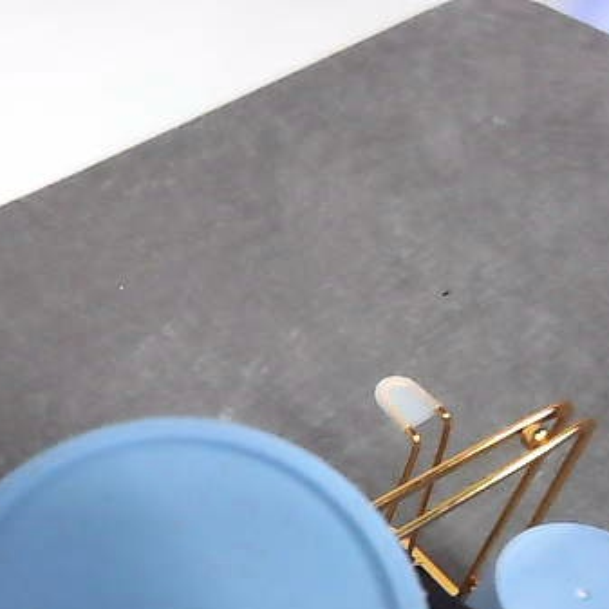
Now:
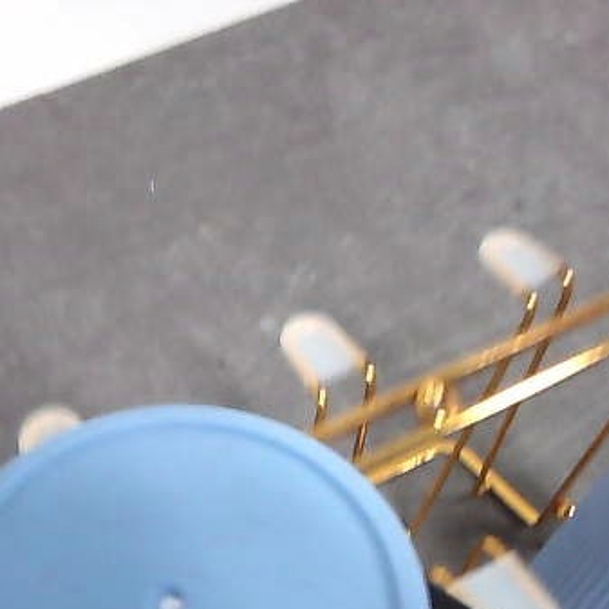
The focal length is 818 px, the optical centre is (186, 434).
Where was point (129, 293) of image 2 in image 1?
[102, 393]
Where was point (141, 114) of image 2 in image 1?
[109, 216]
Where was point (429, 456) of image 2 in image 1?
hidden
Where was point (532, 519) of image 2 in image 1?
[453, 592]
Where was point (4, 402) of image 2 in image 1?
out of view
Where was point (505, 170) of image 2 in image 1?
[435, 258]
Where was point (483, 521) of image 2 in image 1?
hidden
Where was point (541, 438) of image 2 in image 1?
[463, 515]
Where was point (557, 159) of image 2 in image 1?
[482, 245]
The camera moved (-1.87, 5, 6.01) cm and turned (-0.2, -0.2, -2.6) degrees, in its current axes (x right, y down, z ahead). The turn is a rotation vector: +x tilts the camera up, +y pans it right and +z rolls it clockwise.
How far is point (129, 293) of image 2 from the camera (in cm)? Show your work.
In image 1: (102, 393)
Lens distortion: small
Corrected for the turn = (102, 393) rotated by (0.2, 0.2, 2.6) degrees = (107, 386)
Shift in y = 386 - 293 = 93 px
Pixels from centre = 386 - 434 = -48 px
Depth = (focal length × move down - pixels from centre × move ahead) / shift = (818 × 5 - (-48) × 6.01) / 93 = (4090 - (-288.48)) / 93 = 4378.48 / 93 = 47.1 cm
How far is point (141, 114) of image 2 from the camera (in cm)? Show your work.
In image 1: (109, 216)
Lens distortion: small
Corrected for the turn = (109, 216) rotated by (0.2, 0.2, 2.6) degrees = (122, 210)
Shift in y = 210 - 114 = 96 px
Pixels from centre = 210 - 434 = -224 px
Depth = (focal length × move down - pixels from centre × move ahead) / shift = (818 × 5 - (-224) × 6.01) / 96 = (4090 - (-1346.24)) / 96 = 5436.24 / 96 = 56.6 cm
